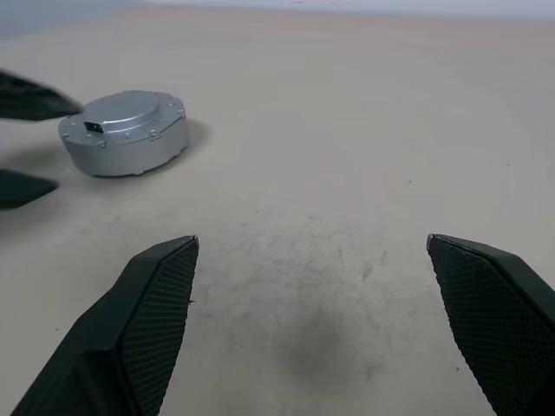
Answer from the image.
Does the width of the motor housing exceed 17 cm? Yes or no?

no

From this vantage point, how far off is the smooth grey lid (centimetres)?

24.1 cm

